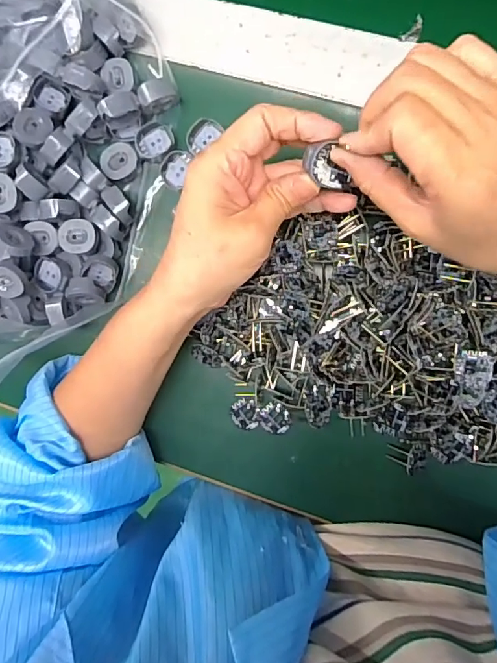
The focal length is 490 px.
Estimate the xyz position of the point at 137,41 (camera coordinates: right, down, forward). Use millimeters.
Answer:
(-81, -213, 357)

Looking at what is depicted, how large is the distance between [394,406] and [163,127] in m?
0.264

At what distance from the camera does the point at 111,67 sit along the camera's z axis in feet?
1.173

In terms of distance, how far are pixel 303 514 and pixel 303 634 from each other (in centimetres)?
11.9

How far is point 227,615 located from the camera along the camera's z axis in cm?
26.7

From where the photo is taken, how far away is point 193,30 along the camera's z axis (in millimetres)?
358

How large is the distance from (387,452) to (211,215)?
214 millimetres

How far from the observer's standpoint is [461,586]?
0.975 feet

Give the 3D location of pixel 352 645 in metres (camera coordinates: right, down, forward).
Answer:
(0.058, 0.176, 0.273)

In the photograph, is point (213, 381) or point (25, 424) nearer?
point (25, 424)

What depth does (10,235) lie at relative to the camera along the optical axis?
34.5cm

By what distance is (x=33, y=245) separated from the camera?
353 millimetres

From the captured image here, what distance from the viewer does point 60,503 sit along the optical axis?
0.328 metres

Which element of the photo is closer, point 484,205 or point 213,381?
point 484,205

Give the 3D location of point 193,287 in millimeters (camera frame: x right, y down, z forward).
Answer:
(-31, -25, 276)

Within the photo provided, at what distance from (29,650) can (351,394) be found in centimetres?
24.5

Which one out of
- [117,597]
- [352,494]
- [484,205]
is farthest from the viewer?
[352,494]

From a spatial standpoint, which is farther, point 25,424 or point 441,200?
point 25,424

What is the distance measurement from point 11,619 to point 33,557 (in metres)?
0.038

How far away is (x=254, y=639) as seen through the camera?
0.242 metres

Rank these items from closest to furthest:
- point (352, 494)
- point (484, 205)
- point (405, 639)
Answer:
point (484, 205) → point (405, 639) → point (352, 494)

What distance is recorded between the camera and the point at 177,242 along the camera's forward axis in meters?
0.275

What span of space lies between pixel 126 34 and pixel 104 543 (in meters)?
0.360
